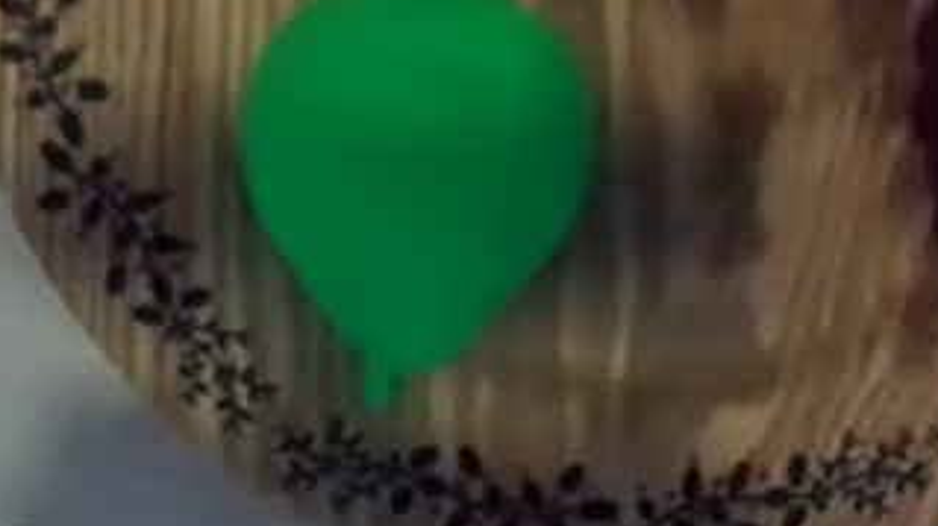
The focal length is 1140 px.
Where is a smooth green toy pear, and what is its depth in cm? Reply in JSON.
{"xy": [421, 110], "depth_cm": 20.4}
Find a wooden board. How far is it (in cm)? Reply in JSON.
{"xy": [736, 389], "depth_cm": 26.9}
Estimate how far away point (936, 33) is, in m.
0.241
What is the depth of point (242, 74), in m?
0.258
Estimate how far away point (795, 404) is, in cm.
26.7
